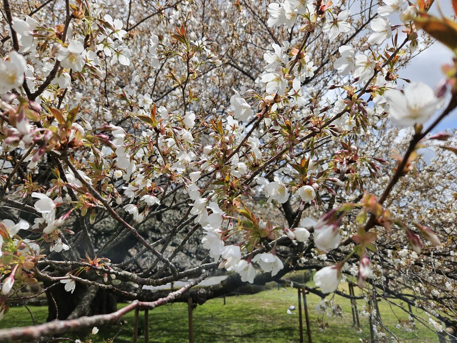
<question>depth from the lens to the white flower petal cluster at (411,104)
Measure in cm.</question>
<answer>Approximately 19.0 cm.</answer>
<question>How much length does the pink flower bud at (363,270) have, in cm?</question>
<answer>Best guess, 2.2 cm.</answer>
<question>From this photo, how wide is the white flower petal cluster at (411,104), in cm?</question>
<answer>Around 3.1 cm, I'd say.</answer>
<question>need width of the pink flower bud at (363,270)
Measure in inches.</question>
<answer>Close to 0.3 in.</answer>
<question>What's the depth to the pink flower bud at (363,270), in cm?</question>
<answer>I'd estimate 20.5 cm.</answer>
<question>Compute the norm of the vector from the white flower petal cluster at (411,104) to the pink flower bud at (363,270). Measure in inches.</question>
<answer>Around 4.4 in, point to point.</answer>
